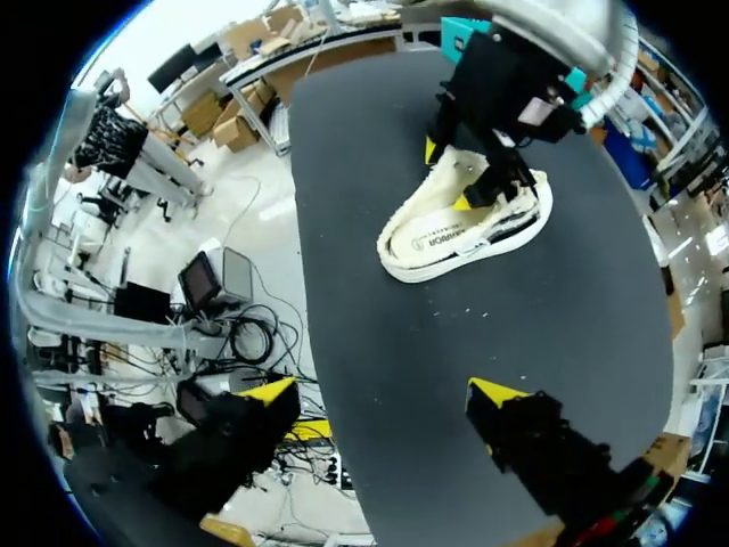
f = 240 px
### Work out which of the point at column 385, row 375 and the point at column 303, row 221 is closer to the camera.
the point at column 385, row 375

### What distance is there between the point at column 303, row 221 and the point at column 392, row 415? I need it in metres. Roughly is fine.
~0.30 m

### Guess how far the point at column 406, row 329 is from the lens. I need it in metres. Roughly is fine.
~0.28 m

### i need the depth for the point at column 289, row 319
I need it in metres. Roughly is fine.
~1.00 m

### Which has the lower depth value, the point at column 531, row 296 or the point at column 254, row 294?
the point at column 531, row 296

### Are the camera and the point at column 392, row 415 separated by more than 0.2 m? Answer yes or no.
yes

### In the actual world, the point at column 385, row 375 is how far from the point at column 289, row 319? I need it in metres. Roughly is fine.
~0.83 m

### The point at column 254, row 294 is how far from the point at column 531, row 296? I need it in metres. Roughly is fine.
~1.11 m

